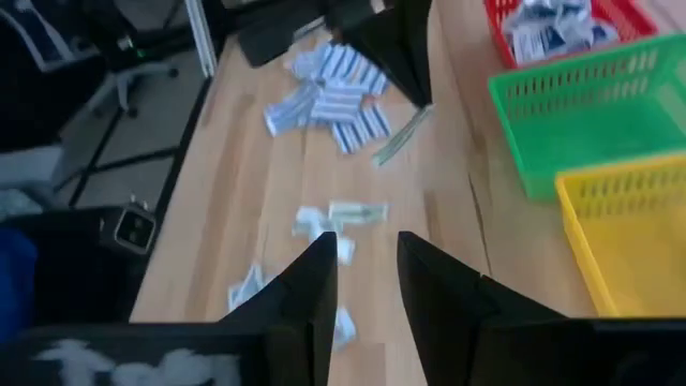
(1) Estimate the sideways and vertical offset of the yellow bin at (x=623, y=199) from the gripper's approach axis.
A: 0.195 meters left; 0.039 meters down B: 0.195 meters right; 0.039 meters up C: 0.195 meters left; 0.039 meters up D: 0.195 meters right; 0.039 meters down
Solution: D
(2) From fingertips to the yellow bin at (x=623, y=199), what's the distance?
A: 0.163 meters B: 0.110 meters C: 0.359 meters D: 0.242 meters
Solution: D
